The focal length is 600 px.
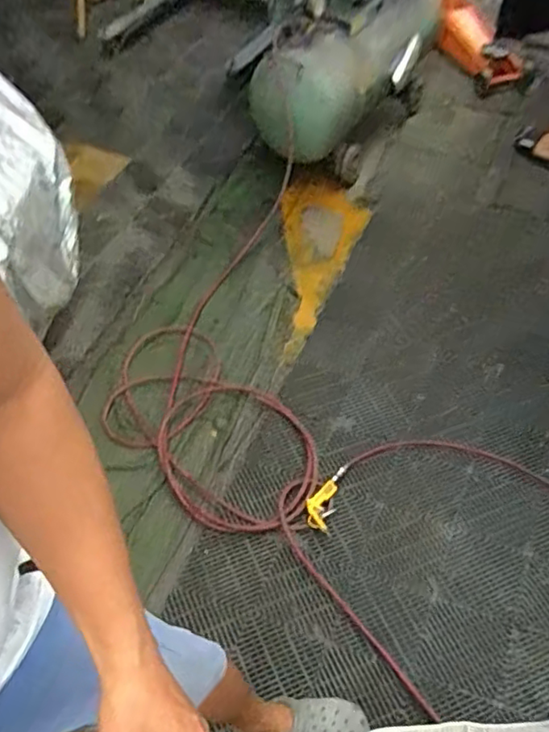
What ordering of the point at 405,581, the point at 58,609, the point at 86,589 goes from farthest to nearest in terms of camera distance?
1. the point at 405,581
2. the point at 58,609
3. the point at 86,589

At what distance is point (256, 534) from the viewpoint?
4.907 feet

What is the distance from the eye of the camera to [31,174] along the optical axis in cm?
184.7

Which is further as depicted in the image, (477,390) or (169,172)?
(169,172)

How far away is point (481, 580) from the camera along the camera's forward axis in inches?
55.32

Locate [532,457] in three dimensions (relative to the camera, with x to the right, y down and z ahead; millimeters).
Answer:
(762, 275, 1699)

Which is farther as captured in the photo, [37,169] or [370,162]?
[370,162]

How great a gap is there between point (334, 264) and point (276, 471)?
835 millimetres

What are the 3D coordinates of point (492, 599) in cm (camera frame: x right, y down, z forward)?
(54.2, 58.1, 136.7)

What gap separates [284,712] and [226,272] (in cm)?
163.7

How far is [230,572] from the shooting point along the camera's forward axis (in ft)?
4.72

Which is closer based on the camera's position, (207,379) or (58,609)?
(58,609)

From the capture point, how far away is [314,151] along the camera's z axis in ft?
8.53

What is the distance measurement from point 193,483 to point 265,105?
1.52 metres

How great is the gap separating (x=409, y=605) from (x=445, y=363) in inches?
36.71

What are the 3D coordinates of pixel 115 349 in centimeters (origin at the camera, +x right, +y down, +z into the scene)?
(-49.0, -2.6, 198.0)

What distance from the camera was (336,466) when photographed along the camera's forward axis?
162.2 centimetres

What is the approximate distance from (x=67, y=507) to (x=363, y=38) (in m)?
2.37

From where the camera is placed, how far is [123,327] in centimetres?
200.3

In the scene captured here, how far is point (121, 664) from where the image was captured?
431 millimetres

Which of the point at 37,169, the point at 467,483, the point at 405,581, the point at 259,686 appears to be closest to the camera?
the point at 259,686

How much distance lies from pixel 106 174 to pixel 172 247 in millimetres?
567

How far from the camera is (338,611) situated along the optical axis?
1.35 meters
